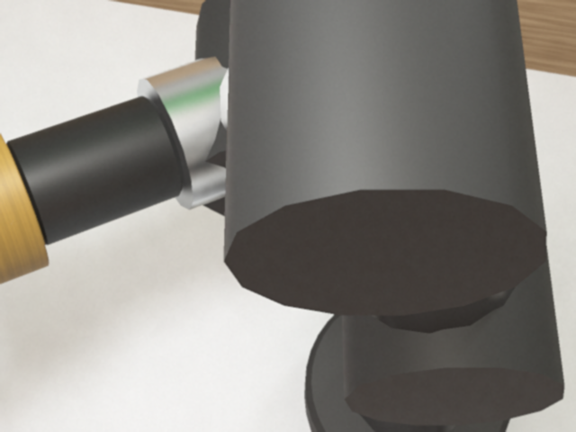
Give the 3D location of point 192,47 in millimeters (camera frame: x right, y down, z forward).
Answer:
(-73, -128, 751)

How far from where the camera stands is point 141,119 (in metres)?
0.503

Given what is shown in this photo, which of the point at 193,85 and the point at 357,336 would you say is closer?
the point at 357,336

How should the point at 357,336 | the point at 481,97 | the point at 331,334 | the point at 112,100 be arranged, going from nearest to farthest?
the point at 481,97 → the point at 357,336 → the point at 331,334 → the point at 112,100

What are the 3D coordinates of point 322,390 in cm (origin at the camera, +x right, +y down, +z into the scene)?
(2.1, 10.5, 59.9)

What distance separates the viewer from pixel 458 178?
26.0 centimetres

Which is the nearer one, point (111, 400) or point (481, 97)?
point (481, 97)

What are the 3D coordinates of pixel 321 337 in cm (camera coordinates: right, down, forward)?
(2.1, 7.5, 61.5)

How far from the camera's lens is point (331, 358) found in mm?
608

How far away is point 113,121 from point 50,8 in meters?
0.304

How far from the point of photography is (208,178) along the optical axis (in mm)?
509

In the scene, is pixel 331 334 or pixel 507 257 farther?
pixel 331 334

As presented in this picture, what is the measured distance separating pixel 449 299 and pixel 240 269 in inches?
2.87

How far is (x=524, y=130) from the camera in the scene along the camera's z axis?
288 mm

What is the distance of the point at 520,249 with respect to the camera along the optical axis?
29.1 centimetres

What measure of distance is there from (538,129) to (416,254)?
45.5 centimetres

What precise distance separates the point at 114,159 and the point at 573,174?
0.357 meters

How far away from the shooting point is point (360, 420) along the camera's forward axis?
1.939 feet

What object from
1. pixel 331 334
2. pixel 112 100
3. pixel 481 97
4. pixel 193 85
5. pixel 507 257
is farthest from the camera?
pixel 112 100

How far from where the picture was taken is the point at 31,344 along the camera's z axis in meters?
0.649

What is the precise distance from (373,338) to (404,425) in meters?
0.147

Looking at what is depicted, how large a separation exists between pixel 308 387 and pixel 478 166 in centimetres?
35.9

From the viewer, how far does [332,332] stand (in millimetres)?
615
